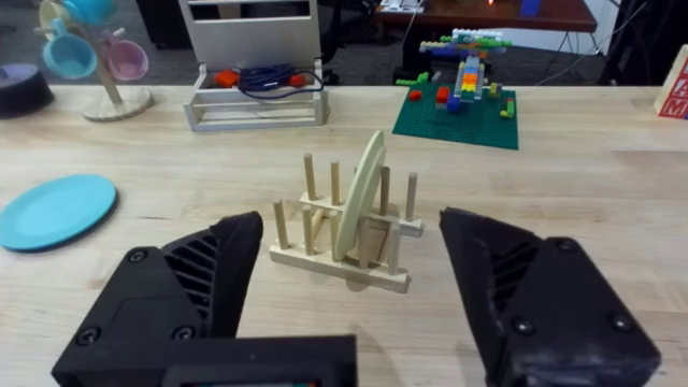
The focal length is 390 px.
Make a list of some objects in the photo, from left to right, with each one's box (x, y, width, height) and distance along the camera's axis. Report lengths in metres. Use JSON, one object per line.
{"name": "blue plate", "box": [0, 174, 117, 76], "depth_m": 0.421}
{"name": "black round object", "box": [0, 63, 54, 55], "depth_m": 0.587}
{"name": "wooden mug tree", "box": [34, 0, 120, 121], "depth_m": 0.600}
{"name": "blue mug", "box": [43, 18, 55, 62], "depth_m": 0.518}
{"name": "pink mug", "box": [103, 31, 45, 50], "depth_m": 0.589}
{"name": "white wooden box", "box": [180, 0, 147, 131], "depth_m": 0.567}
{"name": "dark blue cable", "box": [238, 64, 86, 36], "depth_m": 0.552}
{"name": "lego brick model", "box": [270, 131, 154, 162], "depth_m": 0.317}
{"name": "yellow plate", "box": [333, 131, 53, 130], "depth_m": 0.284}
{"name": "green lego baseplate", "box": [392, 84, 126, 65], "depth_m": 0.540}
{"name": "lego brick model", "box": [392, 29, 126, 120], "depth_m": 0.564}

